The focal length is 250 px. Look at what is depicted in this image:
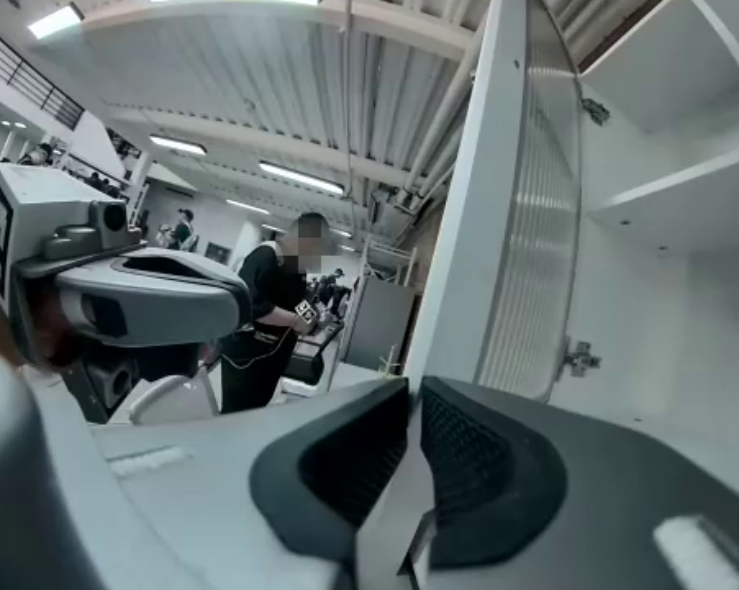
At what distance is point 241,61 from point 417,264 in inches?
112.36

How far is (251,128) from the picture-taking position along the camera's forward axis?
2833 millimetres

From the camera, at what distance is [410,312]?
8.154 ft

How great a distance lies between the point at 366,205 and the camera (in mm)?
3866

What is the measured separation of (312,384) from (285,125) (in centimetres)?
292.1

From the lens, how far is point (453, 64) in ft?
3.75

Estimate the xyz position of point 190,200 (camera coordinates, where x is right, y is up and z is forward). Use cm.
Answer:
(-385.2, 184.4, 461.2)

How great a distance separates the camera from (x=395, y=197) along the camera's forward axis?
3.31 metres

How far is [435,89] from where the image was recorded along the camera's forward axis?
1422 mm

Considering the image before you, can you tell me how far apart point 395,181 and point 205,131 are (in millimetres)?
2825

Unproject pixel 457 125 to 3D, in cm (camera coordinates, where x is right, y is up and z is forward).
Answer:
(58.4, 117.9, 140.7)

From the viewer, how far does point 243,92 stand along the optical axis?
209.9 cm

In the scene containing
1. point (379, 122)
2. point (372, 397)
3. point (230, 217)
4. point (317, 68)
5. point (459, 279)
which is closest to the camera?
point (372, 397)

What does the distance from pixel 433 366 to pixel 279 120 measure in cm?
335.0

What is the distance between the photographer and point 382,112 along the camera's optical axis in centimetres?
190.5

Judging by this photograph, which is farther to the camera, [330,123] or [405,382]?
[330,123]

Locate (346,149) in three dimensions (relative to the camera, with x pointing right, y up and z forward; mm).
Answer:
(-336, 1779, 2793)

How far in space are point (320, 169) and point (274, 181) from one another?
106.1 centimetres

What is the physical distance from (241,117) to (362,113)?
180.1 centimetres

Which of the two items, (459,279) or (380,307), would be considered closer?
(459,279)

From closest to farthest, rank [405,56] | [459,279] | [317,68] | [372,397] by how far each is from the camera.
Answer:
[372,397]
[459,279]
[405,56]
[317,68]

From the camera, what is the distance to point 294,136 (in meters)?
2.82
